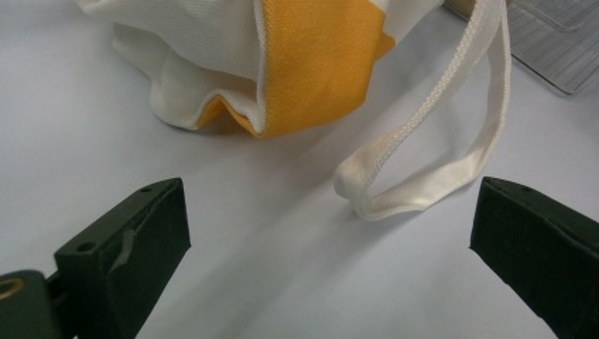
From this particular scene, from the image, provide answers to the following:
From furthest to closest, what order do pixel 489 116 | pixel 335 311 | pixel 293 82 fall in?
pixel 489 116 → pixel 335 311 → pixel 293 82

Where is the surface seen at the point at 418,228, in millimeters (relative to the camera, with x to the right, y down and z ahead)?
(64, 31, 161)

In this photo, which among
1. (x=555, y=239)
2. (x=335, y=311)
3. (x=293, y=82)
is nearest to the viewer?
(x=555, y=239)

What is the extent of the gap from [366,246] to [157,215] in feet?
0.347

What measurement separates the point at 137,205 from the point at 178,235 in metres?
0.018

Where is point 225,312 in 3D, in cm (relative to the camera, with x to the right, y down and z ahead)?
(-3.0, 6.0, 12.7)

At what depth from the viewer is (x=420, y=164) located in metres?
0.183

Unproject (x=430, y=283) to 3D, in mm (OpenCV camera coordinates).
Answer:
(64, 56, 148)

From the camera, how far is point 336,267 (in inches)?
5.68

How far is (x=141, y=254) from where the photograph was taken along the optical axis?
0.227 feet

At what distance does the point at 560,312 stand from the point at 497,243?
19 mm

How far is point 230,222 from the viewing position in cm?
14.7

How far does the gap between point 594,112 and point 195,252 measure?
303mm

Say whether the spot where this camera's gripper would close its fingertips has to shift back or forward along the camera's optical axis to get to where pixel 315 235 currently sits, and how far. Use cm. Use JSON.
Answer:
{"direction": "forward", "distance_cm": 3.8}

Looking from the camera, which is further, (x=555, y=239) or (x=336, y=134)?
(x=336, y=134)

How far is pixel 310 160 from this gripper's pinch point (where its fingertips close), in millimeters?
60

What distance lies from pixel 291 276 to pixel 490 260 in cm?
8.3

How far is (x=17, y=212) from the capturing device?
0.134 m

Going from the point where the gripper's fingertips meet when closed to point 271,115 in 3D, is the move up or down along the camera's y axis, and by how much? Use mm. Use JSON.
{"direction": "up", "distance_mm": 26}

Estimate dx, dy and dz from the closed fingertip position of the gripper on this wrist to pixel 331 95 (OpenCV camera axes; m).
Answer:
(0.002, -0.035, 0.006)

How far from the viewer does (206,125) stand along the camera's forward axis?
17.2cm

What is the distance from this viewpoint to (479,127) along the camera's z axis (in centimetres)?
20.7

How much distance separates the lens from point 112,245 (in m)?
0.062

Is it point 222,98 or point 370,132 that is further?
point 370,132

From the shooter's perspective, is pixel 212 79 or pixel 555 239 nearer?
pixel 555 239

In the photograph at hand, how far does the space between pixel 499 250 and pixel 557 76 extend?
256 mm

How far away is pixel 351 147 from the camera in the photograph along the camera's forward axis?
0.592ft
